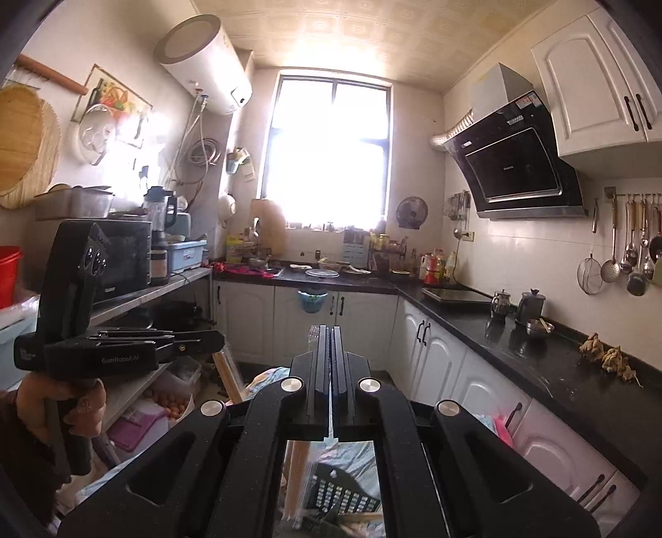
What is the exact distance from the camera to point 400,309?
5.289 ft

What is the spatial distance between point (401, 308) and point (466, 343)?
0.774m

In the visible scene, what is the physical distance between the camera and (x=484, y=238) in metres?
1.532

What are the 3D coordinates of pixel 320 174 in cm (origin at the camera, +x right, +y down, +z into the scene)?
(-7.4, -85.5, 211.7)

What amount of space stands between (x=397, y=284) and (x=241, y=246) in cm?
123.8

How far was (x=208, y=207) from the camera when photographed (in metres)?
1.721

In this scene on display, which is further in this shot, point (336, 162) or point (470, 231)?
point (336, 162)

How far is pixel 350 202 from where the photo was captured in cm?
215.2

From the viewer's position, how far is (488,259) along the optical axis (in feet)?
4.826

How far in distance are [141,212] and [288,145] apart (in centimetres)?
161.2

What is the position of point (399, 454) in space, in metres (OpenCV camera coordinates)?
(0.017, 0.043, 0.047)

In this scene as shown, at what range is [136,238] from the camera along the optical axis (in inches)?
27.62

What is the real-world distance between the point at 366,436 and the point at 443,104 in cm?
288.4

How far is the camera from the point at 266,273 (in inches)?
64.35

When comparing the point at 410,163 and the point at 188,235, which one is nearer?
the point at 188,235

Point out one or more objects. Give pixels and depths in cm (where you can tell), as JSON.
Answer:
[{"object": "black perforated utensil basket", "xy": [344, 493]}, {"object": "metal shelf", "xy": [178, 286], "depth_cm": 107.5}]

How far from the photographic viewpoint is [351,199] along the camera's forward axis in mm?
2150

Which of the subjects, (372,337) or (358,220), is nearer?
(372,337)
